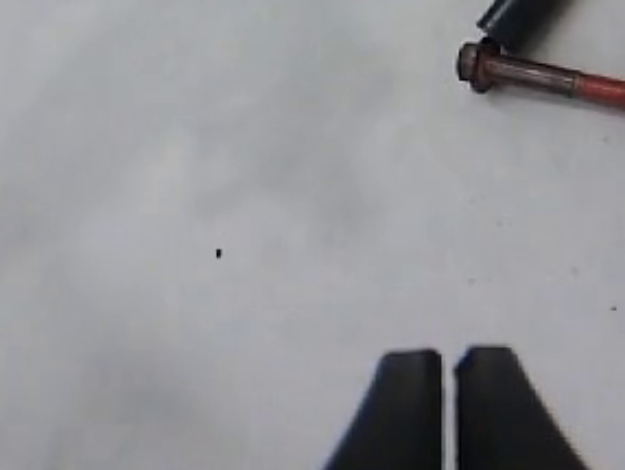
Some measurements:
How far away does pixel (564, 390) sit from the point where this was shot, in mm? ~342 mm
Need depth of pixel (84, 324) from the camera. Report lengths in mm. ~466 mm
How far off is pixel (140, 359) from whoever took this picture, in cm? ~44 cm
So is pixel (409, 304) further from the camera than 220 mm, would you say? yes
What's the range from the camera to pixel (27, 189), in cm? ~50 cm
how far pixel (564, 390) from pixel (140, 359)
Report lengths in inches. ~7 in
